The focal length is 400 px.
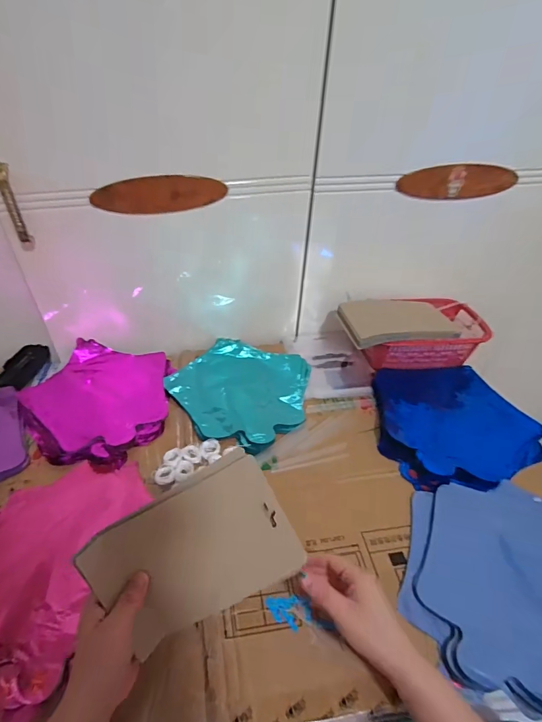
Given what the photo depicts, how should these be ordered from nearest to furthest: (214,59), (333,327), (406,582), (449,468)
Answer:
(406,582), (449,468), (214,59), (333,327)

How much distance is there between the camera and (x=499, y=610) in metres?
0.43

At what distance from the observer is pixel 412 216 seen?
0.70m

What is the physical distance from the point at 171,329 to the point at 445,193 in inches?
19.81

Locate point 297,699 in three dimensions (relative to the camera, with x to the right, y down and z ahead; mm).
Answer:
(25, 325, 358)

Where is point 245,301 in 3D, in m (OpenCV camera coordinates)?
(-0.049, -0.106, 0.753)

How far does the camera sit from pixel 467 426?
2.036ft

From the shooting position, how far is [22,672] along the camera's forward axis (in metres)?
0.34

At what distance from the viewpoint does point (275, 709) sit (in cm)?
35.2

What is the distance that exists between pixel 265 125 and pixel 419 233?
0.31 metres

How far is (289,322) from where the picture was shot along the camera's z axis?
78.7 centimetres

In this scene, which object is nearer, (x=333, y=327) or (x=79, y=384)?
(x=79, y=384)

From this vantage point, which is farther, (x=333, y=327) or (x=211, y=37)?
(x=333, y=327)

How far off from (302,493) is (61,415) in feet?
1.25

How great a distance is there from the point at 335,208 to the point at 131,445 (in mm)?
488

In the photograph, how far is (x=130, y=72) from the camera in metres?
0.58

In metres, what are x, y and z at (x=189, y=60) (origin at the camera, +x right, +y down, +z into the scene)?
(-0.119, -0.422, 0.603)

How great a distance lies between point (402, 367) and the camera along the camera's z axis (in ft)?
2.33

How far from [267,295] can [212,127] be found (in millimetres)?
274

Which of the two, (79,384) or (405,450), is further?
(79,384)

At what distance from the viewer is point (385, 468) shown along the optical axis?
0.56 metres

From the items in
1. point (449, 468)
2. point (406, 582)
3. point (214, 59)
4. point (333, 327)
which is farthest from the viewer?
point (333, 327)

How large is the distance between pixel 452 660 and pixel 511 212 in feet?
2.19
